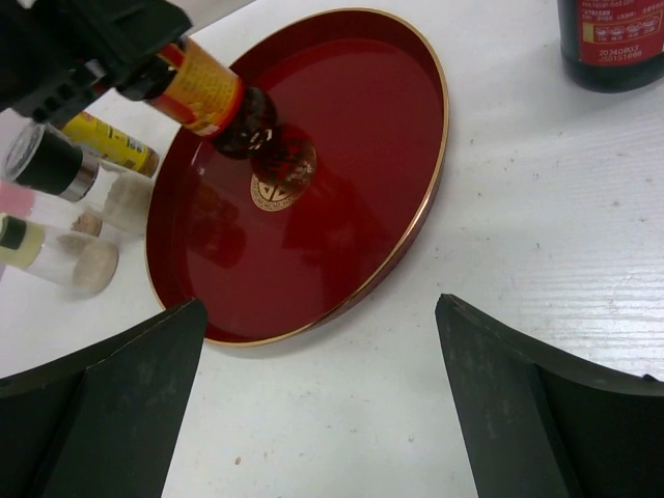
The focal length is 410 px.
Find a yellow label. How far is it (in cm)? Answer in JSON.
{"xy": [203, 93], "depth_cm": 29.0}
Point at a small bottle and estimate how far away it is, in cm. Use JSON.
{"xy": [79, 261], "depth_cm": 42.0}
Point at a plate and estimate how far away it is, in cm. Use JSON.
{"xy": [277, 259], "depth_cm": 32.1}
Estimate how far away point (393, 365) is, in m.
0.25
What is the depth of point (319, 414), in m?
0.26
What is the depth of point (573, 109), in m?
0.24
